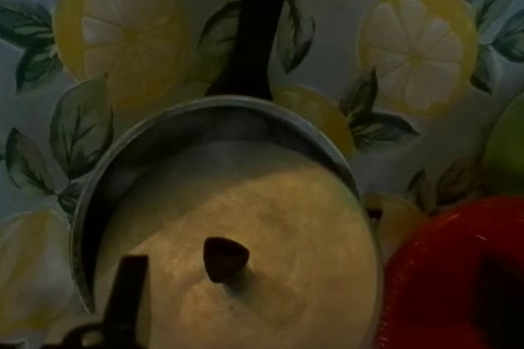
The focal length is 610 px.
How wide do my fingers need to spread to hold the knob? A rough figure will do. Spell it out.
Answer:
two centimetres
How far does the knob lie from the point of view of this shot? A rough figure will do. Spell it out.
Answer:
twenty-eight centimetres
